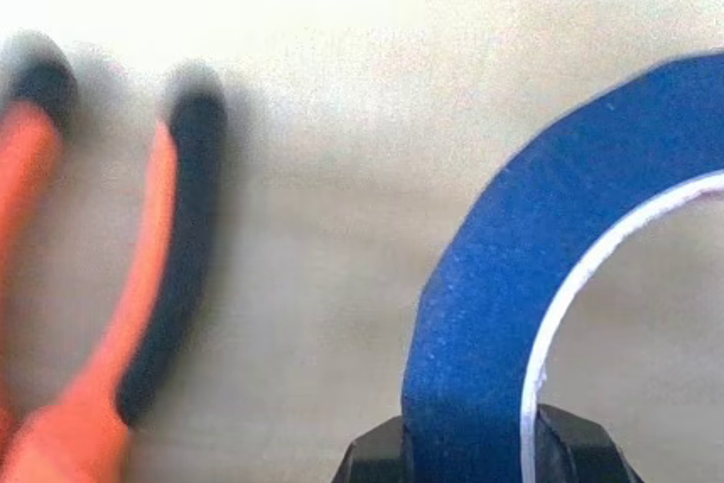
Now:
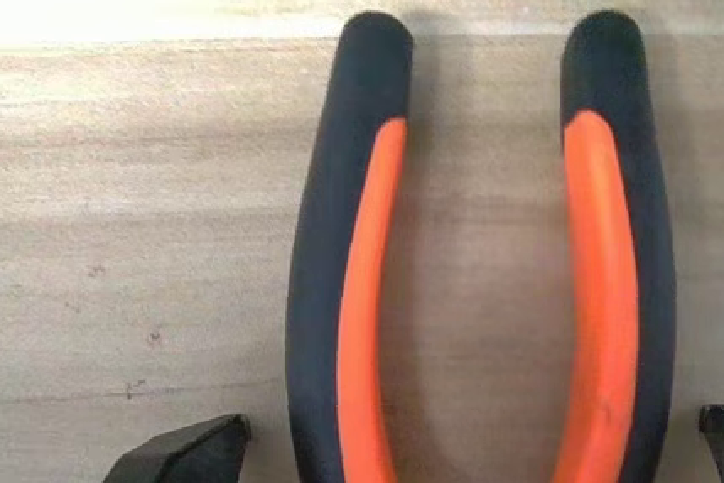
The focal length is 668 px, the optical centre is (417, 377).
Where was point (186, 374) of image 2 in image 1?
out of view
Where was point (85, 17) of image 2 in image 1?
out of view
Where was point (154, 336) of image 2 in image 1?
out of view
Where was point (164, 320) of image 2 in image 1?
out of view
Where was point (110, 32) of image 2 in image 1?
out of view
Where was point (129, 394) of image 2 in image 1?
out of view
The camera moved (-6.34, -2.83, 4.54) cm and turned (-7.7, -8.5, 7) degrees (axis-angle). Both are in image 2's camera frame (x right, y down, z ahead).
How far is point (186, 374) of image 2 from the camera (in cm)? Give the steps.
In image 1: out of view, so can't triangulate
Depth by eye ≈ 10.6 cm
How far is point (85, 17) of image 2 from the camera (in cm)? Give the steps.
In image 1: out of view, so can't triangulate
Depth by eye ≈ 10.8 cm
